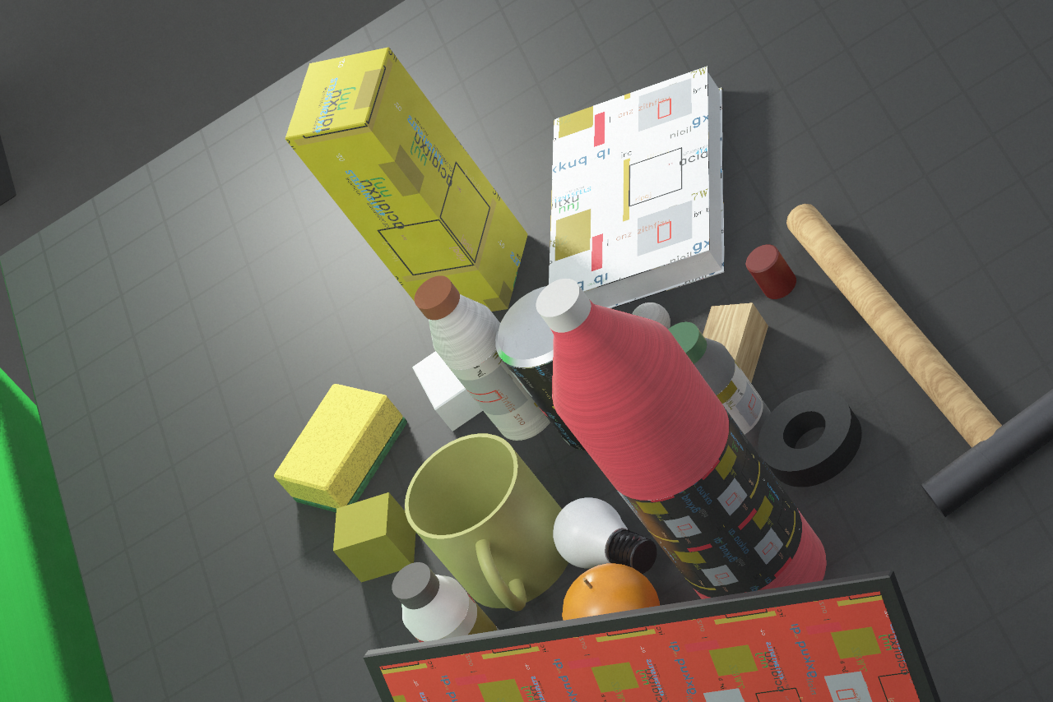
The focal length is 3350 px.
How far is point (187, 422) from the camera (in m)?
2.654
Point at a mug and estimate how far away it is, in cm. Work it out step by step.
Position in the image: (476, 541)
Edges: (434, 452), (544, 590)
Apparent span = √((544 - 434)² + (590 - 452)²) = 176 px
Actual span ≈ 12.5 cm
Depth = focal length × actual span / apparent span = 3350 × 12.5 / 176 = 237.9 cm
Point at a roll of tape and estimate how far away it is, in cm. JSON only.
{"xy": [818, 454], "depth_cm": 228.4}
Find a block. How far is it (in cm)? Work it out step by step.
Position in the image: (373, 537)
Edges: (333, 550), (411, 526)
Apparent span = √((411 - 333)² + (550 - 526)²) = 82 px
Actual span ≈ 6.1 cm
Depth = focal length × actual span / apparent span = 3350 × 6.1 / 82 = 249.2 cm
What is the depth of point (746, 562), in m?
2.187
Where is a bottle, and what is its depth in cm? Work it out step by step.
Position in the image: (674, 450)
Edges: (613, 484), (723, 405)
Apparent span = √((723 - 613)² + (484 - 405)²) = 135 px
Actual span ≈ 8.7 cm
Depth = focal length × actual span / apparent span = 3350 × 8.7 / 135 = 215.9 cm
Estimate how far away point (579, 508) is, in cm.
231.8
